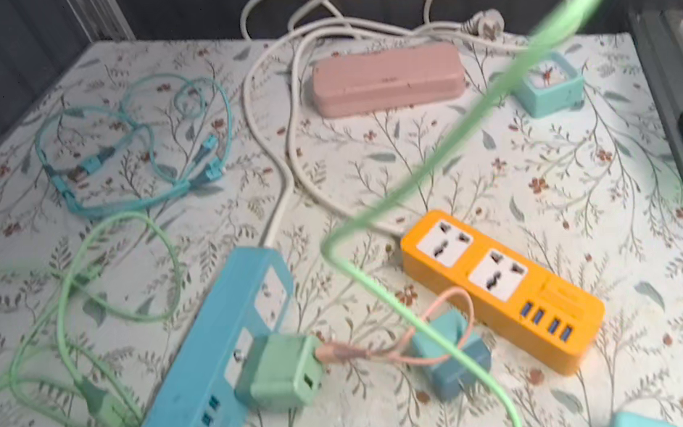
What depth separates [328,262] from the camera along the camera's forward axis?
423mm

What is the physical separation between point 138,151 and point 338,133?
0.208 m

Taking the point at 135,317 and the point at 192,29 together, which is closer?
the point at 135,317

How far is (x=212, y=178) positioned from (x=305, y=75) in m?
0.179

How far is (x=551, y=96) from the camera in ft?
1.556

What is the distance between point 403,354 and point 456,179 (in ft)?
0.576

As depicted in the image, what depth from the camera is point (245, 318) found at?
34.5 centimetres

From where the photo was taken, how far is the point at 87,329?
434mm

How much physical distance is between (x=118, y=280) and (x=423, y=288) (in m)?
0.256

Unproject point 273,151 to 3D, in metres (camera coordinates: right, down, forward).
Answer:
(-0.062, -0.059, 0.530)

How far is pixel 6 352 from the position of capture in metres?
0.436

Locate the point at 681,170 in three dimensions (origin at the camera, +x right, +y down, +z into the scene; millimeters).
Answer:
(323, -39, 407)

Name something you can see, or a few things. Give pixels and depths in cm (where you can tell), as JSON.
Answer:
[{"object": "white cord", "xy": [290, 125]}, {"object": "green adapter", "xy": [281, 373], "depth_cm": 32.2}]

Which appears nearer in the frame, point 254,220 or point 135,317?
point 135,317

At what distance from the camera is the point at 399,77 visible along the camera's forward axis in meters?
0.527

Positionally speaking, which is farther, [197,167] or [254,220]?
[197,167]

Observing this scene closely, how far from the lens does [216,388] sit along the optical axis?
0.317m

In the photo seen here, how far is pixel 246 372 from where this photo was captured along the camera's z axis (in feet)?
1.100
